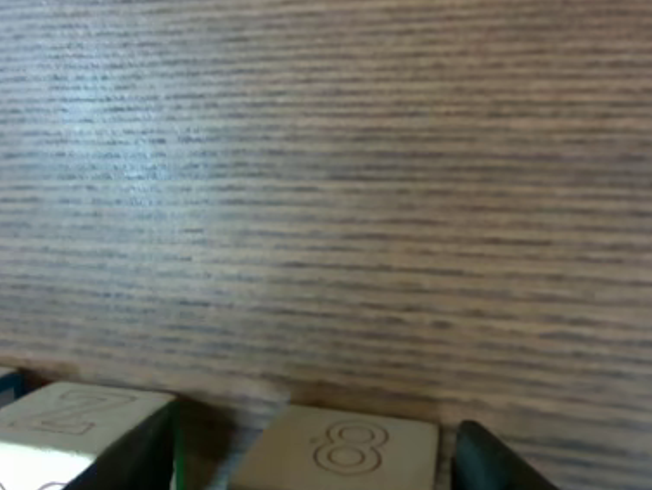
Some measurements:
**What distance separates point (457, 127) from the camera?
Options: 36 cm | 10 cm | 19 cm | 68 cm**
10 cm

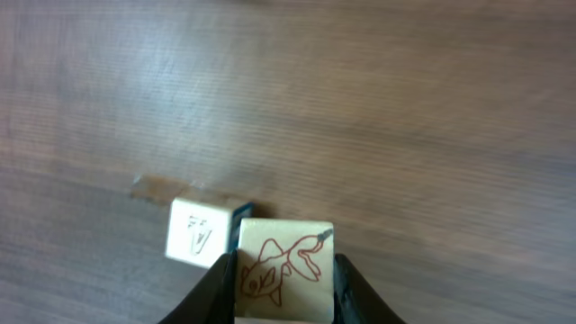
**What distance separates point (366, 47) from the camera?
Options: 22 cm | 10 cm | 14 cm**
14 cm

